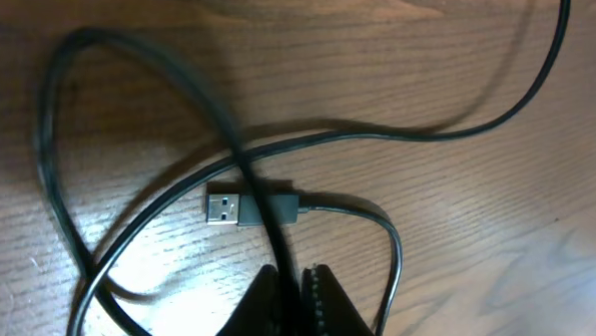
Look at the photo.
I want to know how far the USB plug at pixel (225, 207) is from the spot at (61, 105). Round it.

0.07 m

which is deeper the USB plug at pixel (225, 207) or the spot at (490, 54)

the spot at (490, 54)

How far into the scene is the spot at (77, 114), counting from the camera? Round it.

0.11 m

Range to the spot at (379, 320)? Round it.

0.20 m

Measure how far the spot at (77, 114) and the spot at (379, 320) are from each other. Round it.

0.19 m

What's the range from the camera to the spot at (41, 186)? Round it.

0.11 m

Between the spot at (41, 186) and the spot at (10, 233), what's the distance? Round it.

0.02 m

distance from camera to the spot at (492, 219)? Round it.

0.23 m

